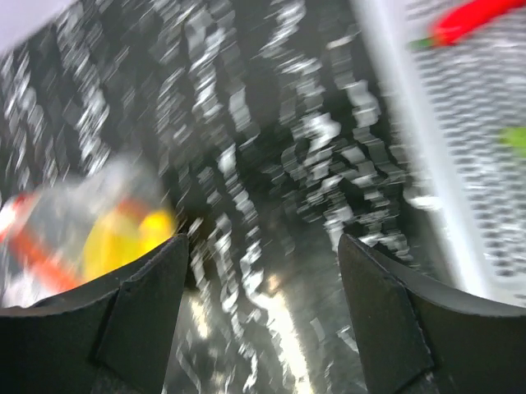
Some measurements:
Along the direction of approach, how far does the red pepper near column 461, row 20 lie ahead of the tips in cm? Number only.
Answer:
24.0
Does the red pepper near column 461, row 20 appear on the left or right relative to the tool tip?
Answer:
right
